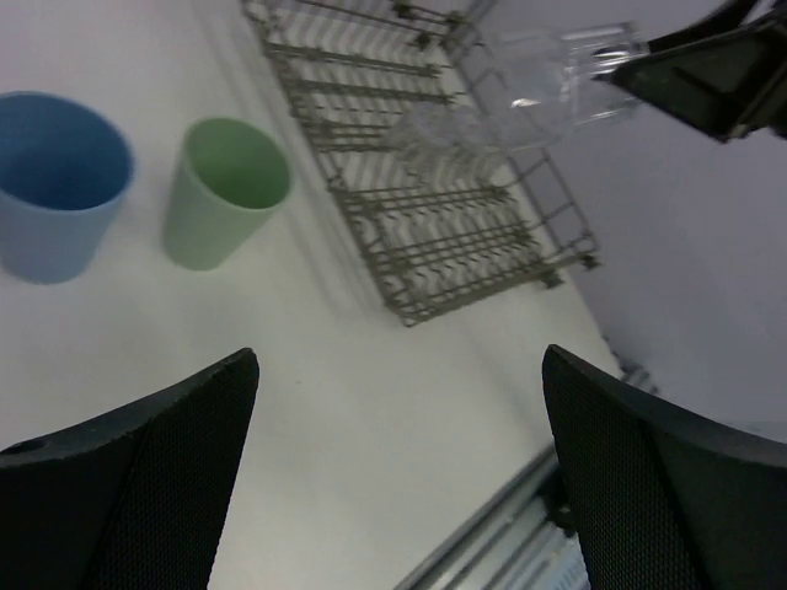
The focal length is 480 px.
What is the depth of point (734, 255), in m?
0.726
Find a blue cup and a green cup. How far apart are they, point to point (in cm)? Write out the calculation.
Blue cup: at (67, 162), depth ~ 33.8 cm
Green cup: at (234, 178), depth ~ 42.2 cm
Difference across the image ~ 9.1 cm
Depth difference = 42.2 - 33.8 = 8.4 cm
Straight-line distance = sqrt(difference across the image**2 + depth difference**2) = sqrt(9.1**2 + 8.4**2) = 12.4 cm
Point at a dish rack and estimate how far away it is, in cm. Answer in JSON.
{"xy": [444, 245], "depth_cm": 66.3}
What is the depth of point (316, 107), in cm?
61.5
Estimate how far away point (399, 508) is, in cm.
46.6
